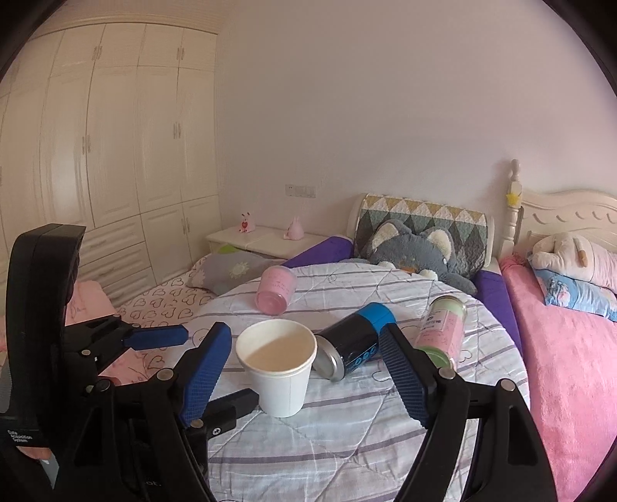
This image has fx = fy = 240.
Compare the depth of pixel (398, 174) and pixel (274, 168); which is closer to the camera?
Answer: pixel (398, 174)
Tell me the distance from the viewpoint to pixel (307, 206). (in cm) No need to be exact. Spell it out.
Answer: one hundred fifty-six centimetres
Looking at this photo, would you say pixel (239, 435) is nearer to the camera than pixel (479, 267)?
Answer: yes
Depth check: is pixel (376, 318) in front of pixel (435, 129) from the camera's point of view?
Answer: yes
How far would I have to move to get from pixel (307, 206) to pixel (435, 129) in a straight line in cm? No need to be exact. Spell it out.
Answer: ninety-five centimetres
Can you estimate how far pixel (398, 174) is from pixel (274, 168) in cm? No need to be exact. Spell it out.
Answer: eighty-nine centimetres
